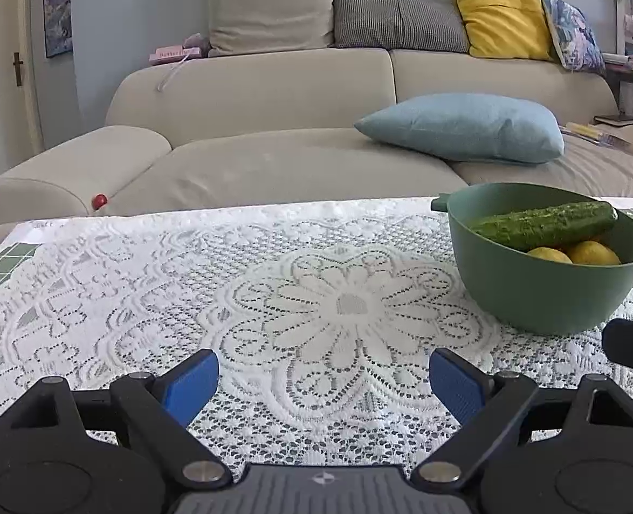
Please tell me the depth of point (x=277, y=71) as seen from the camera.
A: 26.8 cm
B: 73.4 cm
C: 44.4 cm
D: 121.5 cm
D: 121.5 cm
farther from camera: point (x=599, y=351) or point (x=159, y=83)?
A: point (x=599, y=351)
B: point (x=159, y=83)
B: point (x=159, y=83)
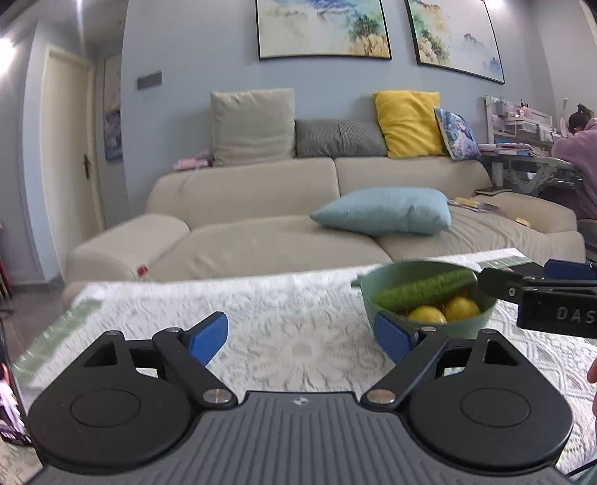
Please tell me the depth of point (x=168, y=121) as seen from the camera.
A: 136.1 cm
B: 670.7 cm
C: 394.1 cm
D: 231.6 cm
A: 136.1 cm
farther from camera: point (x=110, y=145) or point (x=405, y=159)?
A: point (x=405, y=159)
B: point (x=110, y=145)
B: point (x=110, y=145)
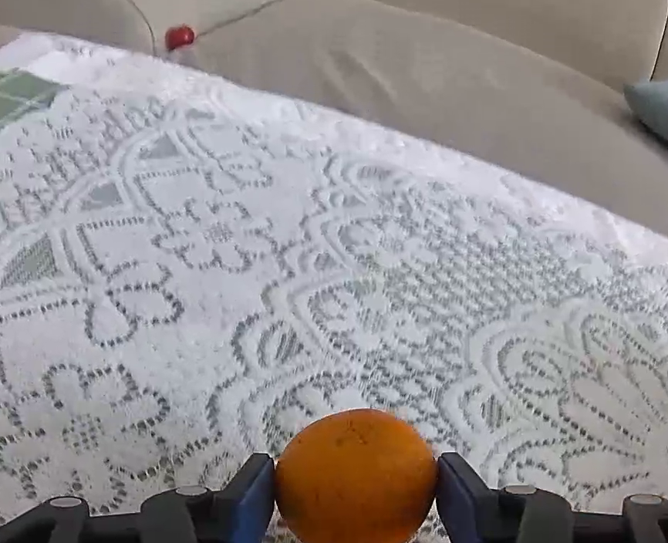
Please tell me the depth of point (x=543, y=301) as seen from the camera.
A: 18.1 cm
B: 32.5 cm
B: 32.5 cm
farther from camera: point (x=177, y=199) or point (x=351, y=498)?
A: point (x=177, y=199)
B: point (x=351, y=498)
A: point (x=177, y=199)
